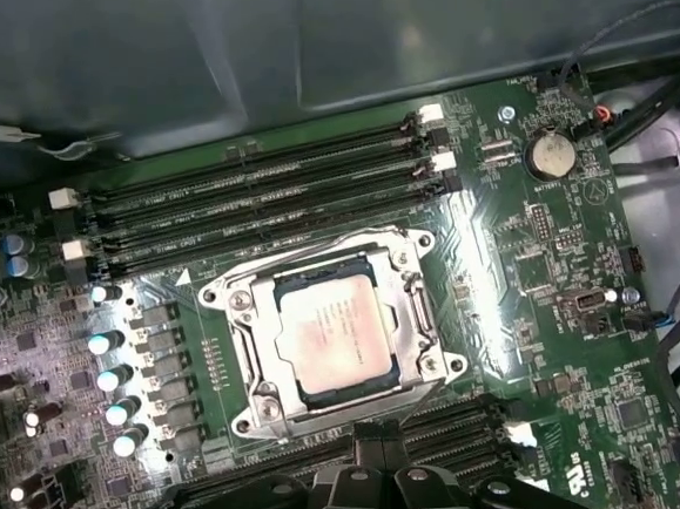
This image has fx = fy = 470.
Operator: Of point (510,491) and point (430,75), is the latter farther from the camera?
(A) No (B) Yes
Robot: (B)
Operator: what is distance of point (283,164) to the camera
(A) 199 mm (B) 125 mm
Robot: (A)
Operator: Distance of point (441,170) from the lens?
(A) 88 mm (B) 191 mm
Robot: (B)
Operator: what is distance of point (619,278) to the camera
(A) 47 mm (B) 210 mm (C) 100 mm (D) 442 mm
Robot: (B)
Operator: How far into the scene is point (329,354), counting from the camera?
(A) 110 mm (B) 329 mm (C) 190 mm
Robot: (C)
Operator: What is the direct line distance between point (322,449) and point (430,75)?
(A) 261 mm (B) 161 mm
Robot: (B)
